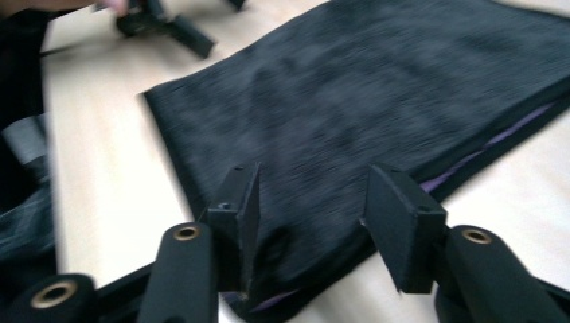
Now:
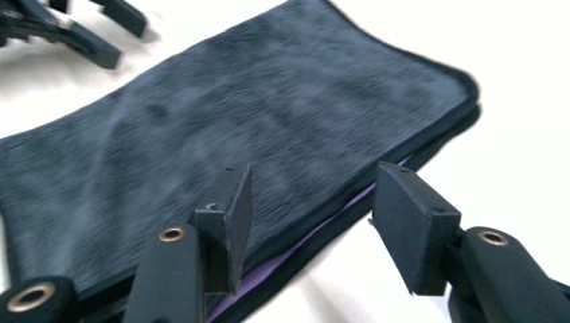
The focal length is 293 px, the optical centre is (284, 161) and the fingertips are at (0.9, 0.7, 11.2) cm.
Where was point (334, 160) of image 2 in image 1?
[472, 104]
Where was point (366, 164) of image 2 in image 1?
[507, 107]
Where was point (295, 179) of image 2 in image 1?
[435, 119]
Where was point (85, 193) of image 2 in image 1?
[241, 125]
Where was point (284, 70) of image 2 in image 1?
[403, 29]
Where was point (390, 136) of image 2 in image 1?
[529, 83]
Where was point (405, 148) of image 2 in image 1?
[545, 95]
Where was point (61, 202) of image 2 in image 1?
[219, 134]
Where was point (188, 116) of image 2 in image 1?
[318, 68]
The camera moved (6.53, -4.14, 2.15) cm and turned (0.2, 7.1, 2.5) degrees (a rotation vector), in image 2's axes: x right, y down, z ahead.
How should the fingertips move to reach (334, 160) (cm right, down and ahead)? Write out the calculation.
Same point in image 1: (472, 104)
Lens distortion: small
Without the rotation = (472, 104) rotated by (-0.2, -7.1, -2.5) degrees = (422, 102)
Parallax in x = 422 - 334 = 88 px
Pixels from centre = 422 - 284 = 138 px
Depth = (focal length * move right - pixels from centre * move ahead) / parallax = (293 * 6.53 - 138 * 2.15) / 88 = (1913.29 - 296.7) / 88 = 1616.59 / 88 = 18.4 cm
Right of the camera = (x - centre x) * depth / focal length = (334 - 284) * 18.4 / 293 = 3.1 cm
Down from the camera = (y - centre y) * depth / focal length = (160 - 161) * 18.4 / 293 = -0.1 cm
Offset = (right, down, depth) - fingertips = (3.1, -0.1, 18.4) - (0.9, 0.7, 11.2) = (2.2, -0.8, 7.2) cm
Is that point where the fingertips would close? no
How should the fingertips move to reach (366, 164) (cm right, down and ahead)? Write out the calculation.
Same point in image 1: (507, 107)
Lens distortion: small
Without the rotation = (507, 107) rotated by (-0.2, -7.1, -2.5) degrees = (452, 104)
Parallax in x = 452 - 366 = 86 px
Pixels from centre = 452 - 284 = 168 px
Depth = (focal length * move right - pixels from centre * move ahead) / parallax = (293 * 6.53 - 168 * 2.15) / 86 = (1913.29 - 361.2) / 86 = 1552.09 / 86 = 18.0 cm
Right of the camera = (x - centre x) * depth / focal length = (366 - 284) * 18.0 / 293 = 5.0 cm
Down from the camera = (y - centre y) * depth / focal length = (164 - 161) * 18.0 / 293 = 0.2 cm
Offset = (right, down, depth) - fingertips = (5.0, 0.2, 18.0) - (0.9, 0.7, 11.2) = (4.1, -0.5, 6.8) cm
Is that point where the fingertips would close? no
